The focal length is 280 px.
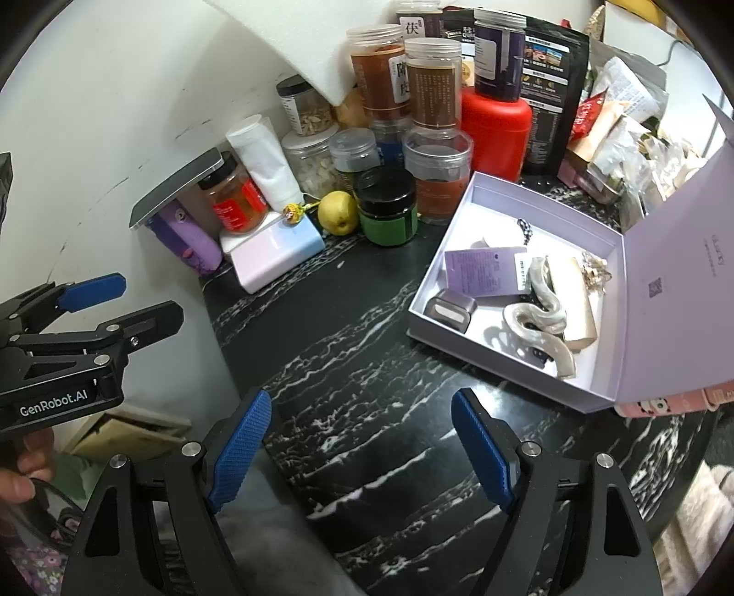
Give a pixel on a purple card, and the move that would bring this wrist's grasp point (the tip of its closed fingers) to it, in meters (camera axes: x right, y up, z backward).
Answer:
[486, 271], offset (0.126, 0.078, -0.136)

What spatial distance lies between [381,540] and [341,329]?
8.95 inches

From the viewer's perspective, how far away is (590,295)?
26.6 centimetres

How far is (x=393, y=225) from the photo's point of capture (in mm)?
309

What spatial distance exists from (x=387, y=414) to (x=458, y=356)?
90mm

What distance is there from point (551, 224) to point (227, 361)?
0.452 metres

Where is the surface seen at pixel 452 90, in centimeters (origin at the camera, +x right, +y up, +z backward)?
(9.2, 22.5, -21.1)

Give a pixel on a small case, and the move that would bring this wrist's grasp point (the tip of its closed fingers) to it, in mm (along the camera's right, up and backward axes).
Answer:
(452, 310), offset (79, 38, -111)

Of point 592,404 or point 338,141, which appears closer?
point 592,404

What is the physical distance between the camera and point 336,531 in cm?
21.5

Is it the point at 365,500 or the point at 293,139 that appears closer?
the point at 365,500

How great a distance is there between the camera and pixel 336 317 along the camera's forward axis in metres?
0.316

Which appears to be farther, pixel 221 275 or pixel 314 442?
pixel 221 275

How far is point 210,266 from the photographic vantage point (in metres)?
0.367

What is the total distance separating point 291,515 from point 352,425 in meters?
0.131

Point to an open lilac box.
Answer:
[441, 275]

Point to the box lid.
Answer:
(679, 284)

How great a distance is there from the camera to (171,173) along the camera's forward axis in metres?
0.279

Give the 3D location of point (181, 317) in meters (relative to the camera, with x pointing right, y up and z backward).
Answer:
(-0.099, -0.003, -0.133)

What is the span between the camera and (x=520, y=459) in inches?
2.61

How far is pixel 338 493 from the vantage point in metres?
0.233
